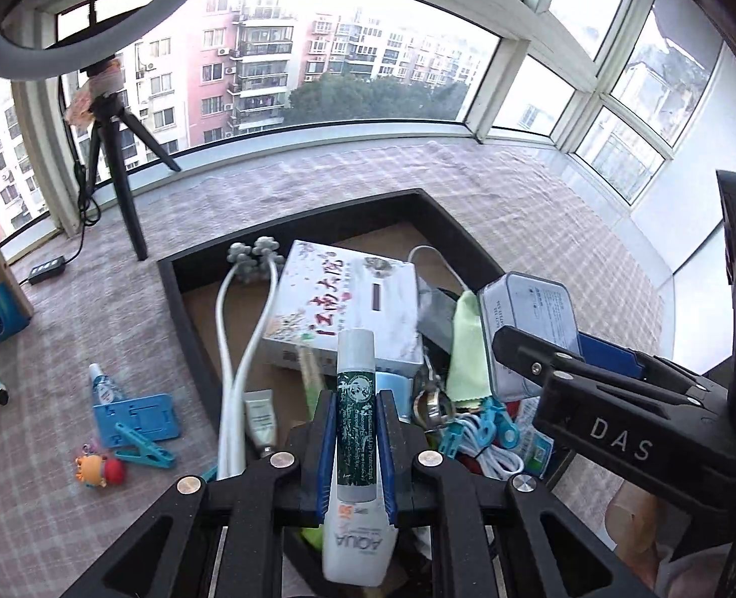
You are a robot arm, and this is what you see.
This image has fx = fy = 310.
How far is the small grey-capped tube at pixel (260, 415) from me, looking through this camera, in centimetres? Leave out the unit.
21.7
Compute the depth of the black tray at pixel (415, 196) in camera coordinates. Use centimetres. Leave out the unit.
37.8
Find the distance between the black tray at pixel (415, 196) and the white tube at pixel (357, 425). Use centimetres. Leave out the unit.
33.2
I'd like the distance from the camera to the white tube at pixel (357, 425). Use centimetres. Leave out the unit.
10.6
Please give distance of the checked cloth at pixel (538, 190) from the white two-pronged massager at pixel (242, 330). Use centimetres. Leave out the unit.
71.7
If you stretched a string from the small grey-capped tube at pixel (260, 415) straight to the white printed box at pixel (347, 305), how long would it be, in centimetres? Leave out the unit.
11.2
